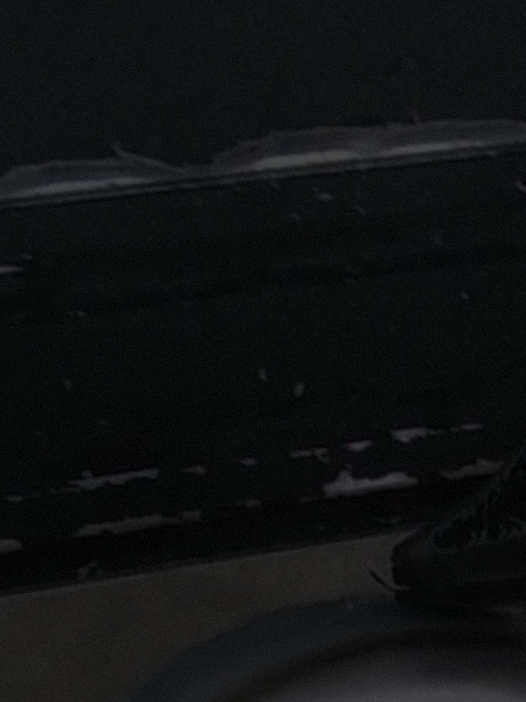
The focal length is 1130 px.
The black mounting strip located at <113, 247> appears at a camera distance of 20.6 cm.
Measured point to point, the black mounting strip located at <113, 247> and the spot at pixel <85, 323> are 1.4 cm apart.
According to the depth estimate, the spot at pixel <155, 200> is 20.9 cm from the camera.
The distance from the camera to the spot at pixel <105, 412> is 20.4 cm.
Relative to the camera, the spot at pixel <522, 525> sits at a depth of 9.8 cm.
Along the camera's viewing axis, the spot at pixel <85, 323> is 20.4 cm out.
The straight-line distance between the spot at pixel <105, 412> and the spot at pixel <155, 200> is 3.8 cm.
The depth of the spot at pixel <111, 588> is 20.1 cm.
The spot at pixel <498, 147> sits 22.3 cm from the camera.
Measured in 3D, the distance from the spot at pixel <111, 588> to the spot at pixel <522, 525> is 11.8 cm.
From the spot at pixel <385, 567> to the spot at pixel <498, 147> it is 8.1 cm.
